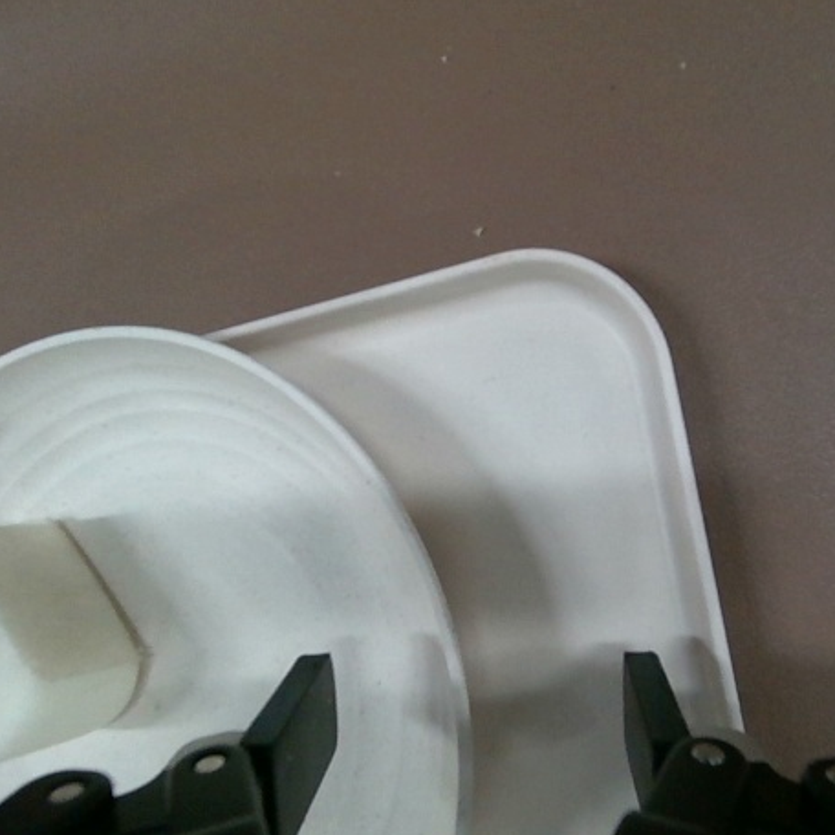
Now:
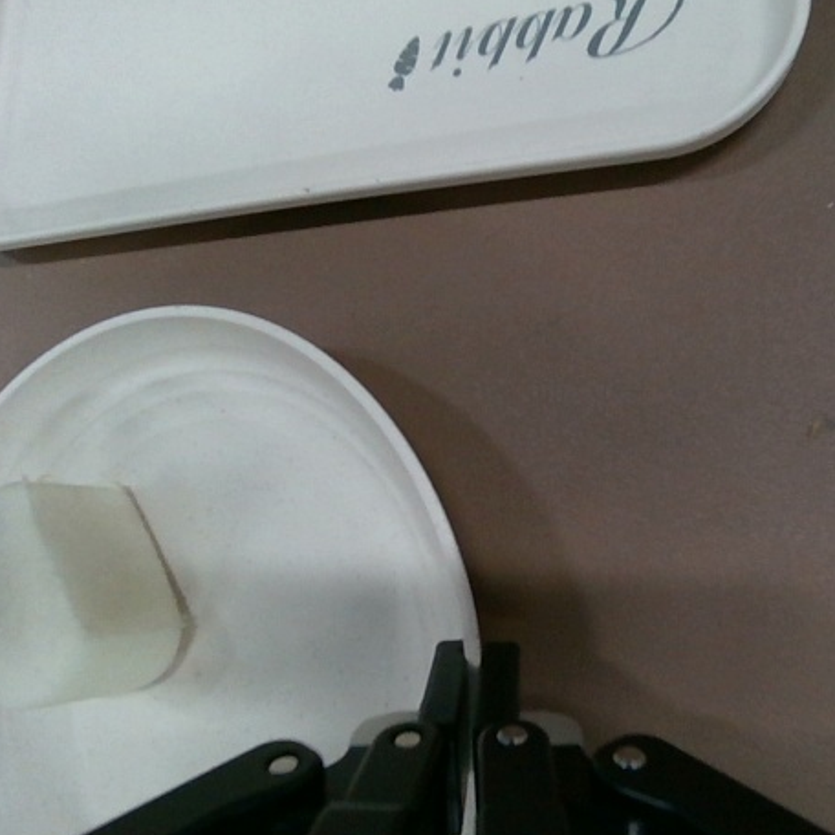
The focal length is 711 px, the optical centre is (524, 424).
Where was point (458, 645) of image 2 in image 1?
on the gripper
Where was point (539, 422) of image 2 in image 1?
out of view
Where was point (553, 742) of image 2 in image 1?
on the gripper
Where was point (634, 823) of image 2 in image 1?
on the gripper
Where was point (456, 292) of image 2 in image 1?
out of view
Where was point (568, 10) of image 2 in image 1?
out of view
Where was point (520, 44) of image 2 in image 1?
out of view
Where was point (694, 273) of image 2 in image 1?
out of view
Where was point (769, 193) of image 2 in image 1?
out of view
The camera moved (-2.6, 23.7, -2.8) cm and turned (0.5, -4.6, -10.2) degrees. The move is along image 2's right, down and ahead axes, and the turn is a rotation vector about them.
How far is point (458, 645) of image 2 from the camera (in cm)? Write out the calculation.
In image 1: it moves with the camera, so can't triangulate
Estimated depth ~ 15.5 cm
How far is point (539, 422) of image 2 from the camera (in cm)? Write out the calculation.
In image 1: out of view, so can't triangulate
Estimated depth ~ 17.6 cm
